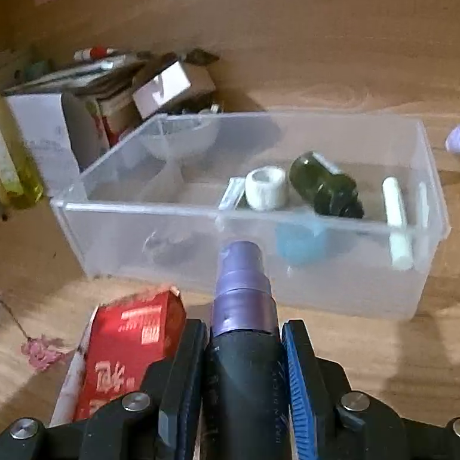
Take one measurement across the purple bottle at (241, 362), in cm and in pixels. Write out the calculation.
True size ≈ 2.2 cm
Endpoints: (205, 362), (284, 362)
Size in the image = 284 - 205 = 79 px
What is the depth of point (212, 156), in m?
0.362
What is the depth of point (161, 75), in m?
0.369
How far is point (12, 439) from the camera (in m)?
0.057
